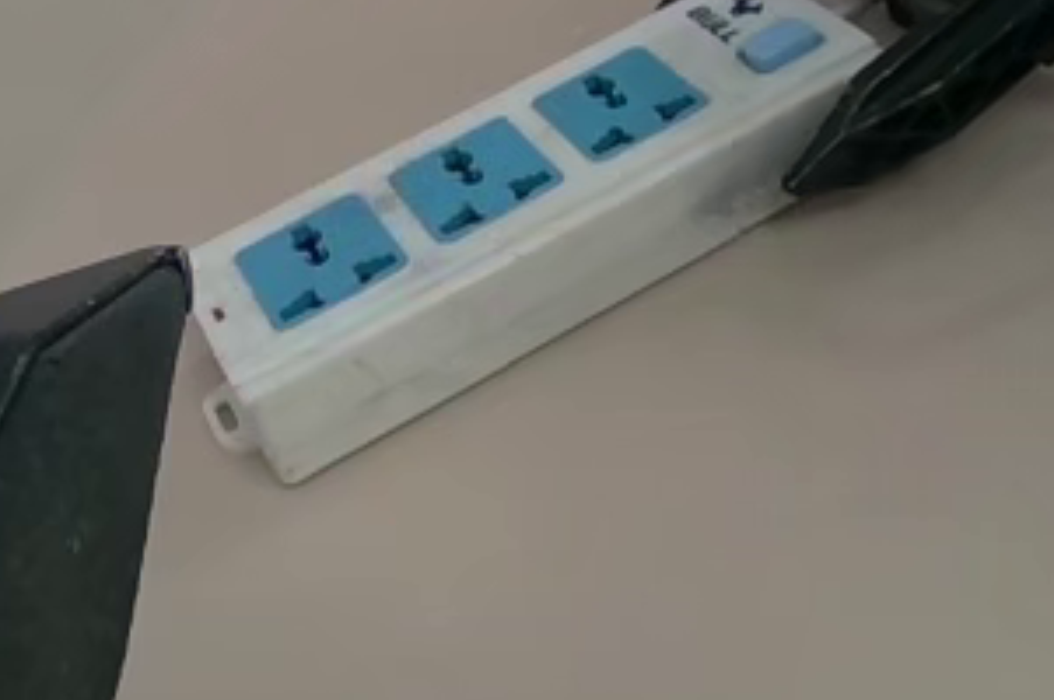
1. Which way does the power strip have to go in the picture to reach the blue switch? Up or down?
up
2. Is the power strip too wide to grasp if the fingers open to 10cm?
no
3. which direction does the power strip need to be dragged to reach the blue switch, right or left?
right
